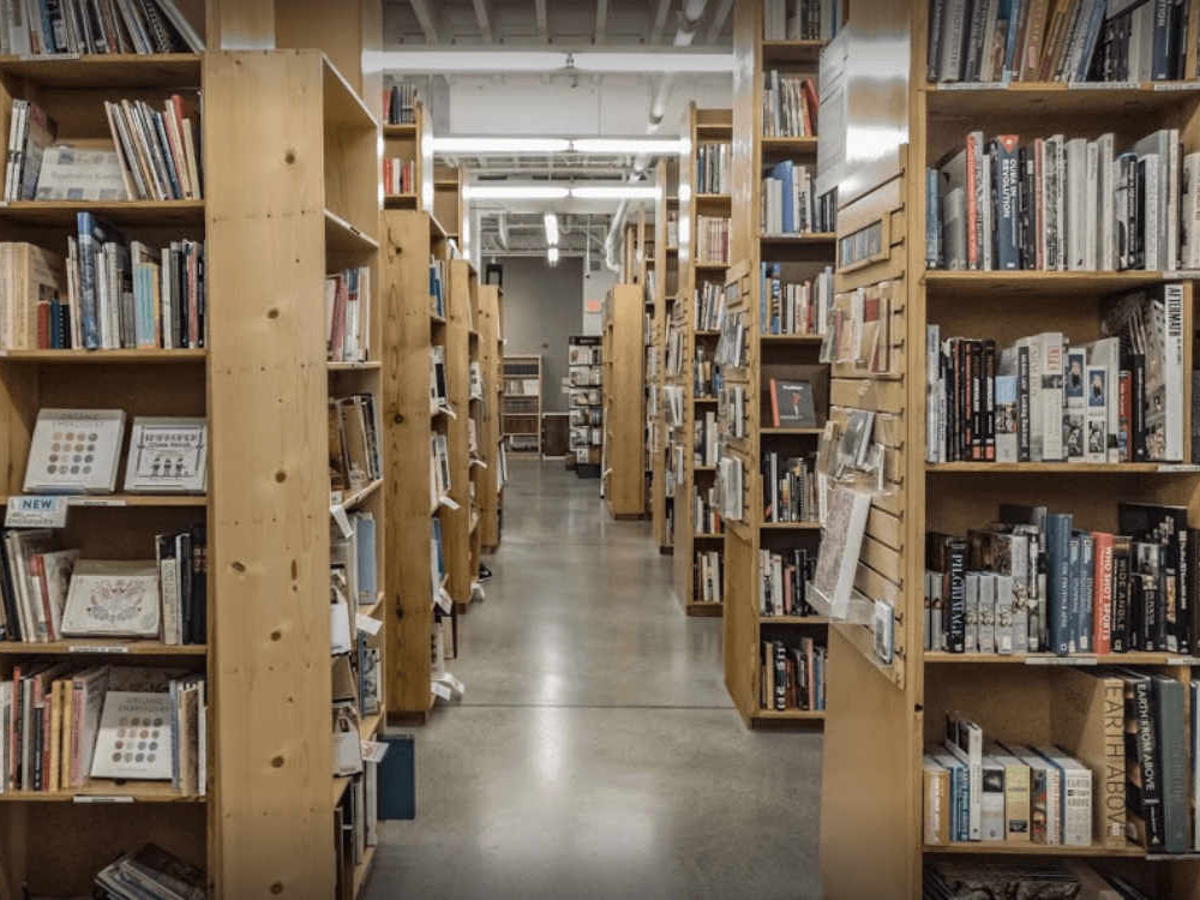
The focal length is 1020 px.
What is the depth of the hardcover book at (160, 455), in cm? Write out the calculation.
Edge pixels: (128, 455), (206, 455)
Real size ≈ 21.7 cm
Size in the image = 206 - 128 = 78 px
Depth = focal length × real size / size in the image = 1020 × 21.7 / 78 = 283.8 cm
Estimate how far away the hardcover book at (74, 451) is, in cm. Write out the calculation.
Edge pixels: (30, 448), (121, 448)
Real size ≈ 25.6 cm
Size in the image = 121 - 30 = 91 px
Depth = focal length × real size / size in the image = 1020 × 25.6 / 91 = 286.9 cm
